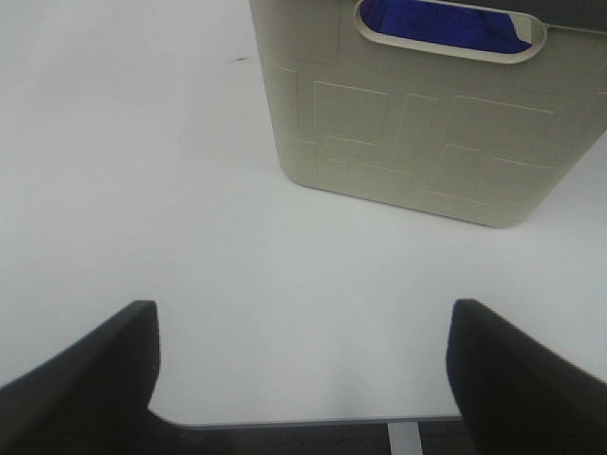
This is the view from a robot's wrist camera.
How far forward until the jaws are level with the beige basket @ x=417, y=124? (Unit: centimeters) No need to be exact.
Around 16 centimeters to go.

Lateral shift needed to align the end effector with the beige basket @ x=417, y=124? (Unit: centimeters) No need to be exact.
7 centimeters right to line up with the beige basket @ x=417, y=124.

